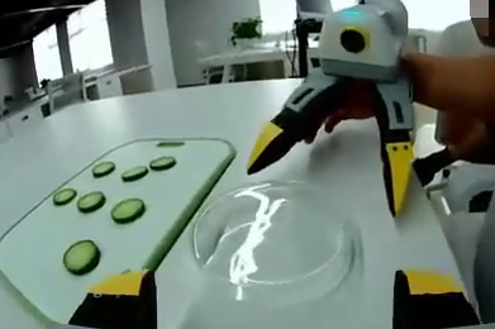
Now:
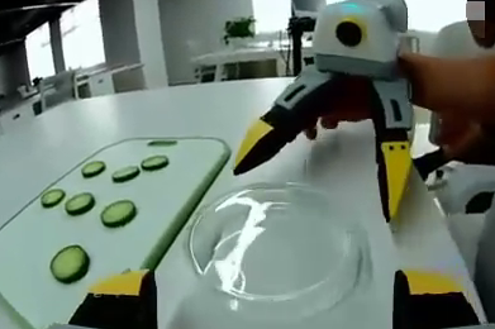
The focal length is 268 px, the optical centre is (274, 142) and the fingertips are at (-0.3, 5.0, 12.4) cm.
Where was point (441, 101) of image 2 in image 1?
[445, 101]
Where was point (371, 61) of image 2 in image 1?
[374, 65]
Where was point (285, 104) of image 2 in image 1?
[293, 107]
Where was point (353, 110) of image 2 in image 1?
[359, 109]
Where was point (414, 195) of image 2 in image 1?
[410, 193]
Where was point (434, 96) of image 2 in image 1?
[438, 96]
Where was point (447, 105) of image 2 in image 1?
[450, 105]
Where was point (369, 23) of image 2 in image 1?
[371, 30]
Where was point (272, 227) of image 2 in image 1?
[272, 222]
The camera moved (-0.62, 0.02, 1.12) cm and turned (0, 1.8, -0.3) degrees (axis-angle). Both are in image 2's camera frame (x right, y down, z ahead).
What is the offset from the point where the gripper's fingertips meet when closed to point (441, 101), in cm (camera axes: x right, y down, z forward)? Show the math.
Same point in image 1: (445, 101)
Lens distortion: too large to triangulate
Depth ≈ 26.0 cm
Right of the camera ≈ 18.9 cm
Down from the camera ≈ -4.6 cm
Offset = (right, down, depth) - fingertips = (18.9, -4.6, 26.0) - (-0.3, 5.0, 12.4) = (19.2, -9.6, 13.6) cm
If I closed now, would that point be between the fingertips? no
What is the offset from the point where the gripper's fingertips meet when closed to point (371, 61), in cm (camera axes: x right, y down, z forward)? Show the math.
Same point in image 1: (374, 65)
Lens distortion: too large to triangulate
Depth ≈ 20.6 cm
Right of the camera ≈ 8.1 cm
Down from the camera ≈ -6.8 cm
Offset = (right, down, depth) - fingertips = (8.1, -6.8, 20.6) - (-0.3, 5.0, 12.4) = (8.4, -11.8, 8.2) cm
If I closed now, would that point be between the fingertips? no
